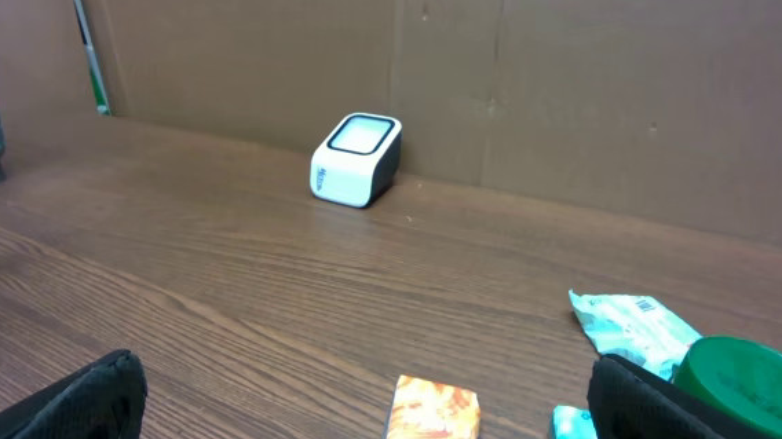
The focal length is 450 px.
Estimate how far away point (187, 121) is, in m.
0.889
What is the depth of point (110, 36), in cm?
91.8
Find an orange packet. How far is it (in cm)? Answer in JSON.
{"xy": [431, 428], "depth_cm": 25.8}
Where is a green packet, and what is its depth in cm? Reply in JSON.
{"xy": [572, 431], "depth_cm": 26.0}
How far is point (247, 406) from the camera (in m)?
0.301
